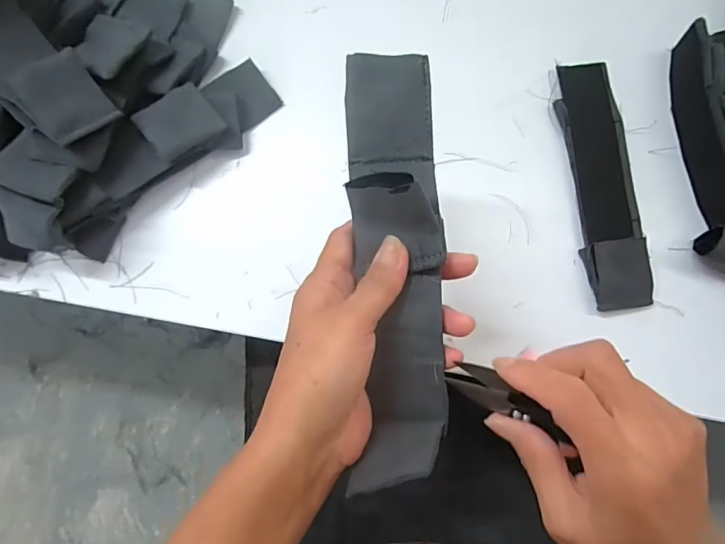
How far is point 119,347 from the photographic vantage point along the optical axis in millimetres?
1190

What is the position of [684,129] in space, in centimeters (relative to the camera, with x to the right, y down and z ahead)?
(25.9, -11.5, 35.0)

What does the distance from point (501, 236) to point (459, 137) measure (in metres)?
0.088

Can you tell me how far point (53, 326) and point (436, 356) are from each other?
1236 millimetres

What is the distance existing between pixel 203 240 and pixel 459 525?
0.284m

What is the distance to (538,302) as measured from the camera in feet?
1.144

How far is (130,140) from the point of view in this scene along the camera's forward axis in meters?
0.352

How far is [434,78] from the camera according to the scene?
377 millimetres

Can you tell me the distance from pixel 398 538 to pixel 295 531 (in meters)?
0.133

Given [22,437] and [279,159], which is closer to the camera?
[279,159]

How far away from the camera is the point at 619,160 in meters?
0.353

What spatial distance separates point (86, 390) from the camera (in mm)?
1193

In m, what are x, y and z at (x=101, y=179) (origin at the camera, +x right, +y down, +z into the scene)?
(-0.184, -0.066, 0.342)

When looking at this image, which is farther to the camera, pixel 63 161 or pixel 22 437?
pixel 22 437

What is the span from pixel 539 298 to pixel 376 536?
21.0 centimetres

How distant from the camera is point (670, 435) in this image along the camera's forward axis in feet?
0.582

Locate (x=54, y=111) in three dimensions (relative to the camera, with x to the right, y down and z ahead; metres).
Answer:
(-0.198, -0.103, 0.314)

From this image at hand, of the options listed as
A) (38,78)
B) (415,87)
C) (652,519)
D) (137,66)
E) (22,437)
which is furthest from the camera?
(22,437)

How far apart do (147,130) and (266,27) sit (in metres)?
0.131

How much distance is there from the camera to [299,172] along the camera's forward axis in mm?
377

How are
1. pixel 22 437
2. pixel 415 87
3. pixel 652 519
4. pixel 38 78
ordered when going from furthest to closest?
pixel 22 437, pixel 38 78, pixel 415 87, pixel 652 519

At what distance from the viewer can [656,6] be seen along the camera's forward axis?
0.371m

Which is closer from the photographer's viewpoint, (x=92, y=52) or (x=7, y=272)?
(x=92, y=52)
